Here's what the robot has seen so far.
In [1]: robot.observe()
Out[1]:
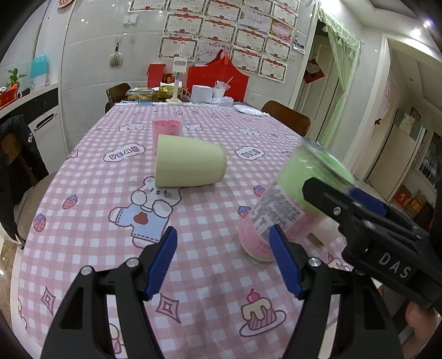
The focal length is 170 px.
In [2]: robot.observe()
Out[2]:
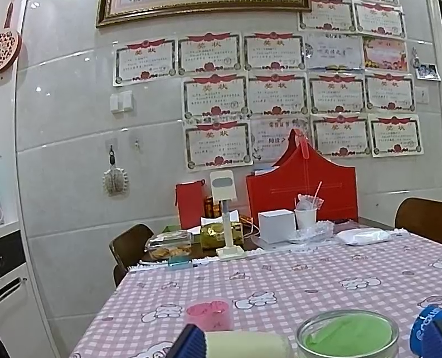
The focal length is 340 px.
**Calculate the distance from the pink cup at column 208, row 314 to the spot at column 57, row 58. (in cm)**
148.5

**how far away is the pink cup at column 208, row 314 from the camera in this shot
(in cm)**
41.0

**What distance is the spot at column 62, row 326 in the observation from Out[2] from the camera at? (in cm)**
144.9

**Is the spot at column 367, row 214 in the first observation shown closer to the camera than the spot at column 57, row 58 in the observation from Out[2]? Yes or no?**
yes

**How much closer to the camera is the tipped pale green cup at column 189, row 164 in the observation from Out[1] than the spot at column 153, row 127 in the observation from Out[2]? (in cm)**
121.6

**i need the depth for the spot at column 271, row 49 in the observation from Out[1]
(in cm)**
107.8

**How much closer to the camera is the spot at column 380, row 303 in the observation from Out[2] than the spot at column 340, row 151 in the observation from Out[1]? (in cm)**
140.5

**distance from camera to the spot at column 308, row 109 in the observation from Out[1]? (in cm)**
205.8

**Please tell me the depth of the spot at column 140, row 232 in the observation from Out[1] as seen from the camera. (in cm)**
18.8

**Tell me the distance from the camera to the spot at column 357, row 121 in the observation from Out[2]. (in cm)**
146.7

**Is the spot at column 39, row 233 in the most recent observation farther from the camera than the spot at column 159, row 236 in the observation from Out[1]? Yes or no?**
yes

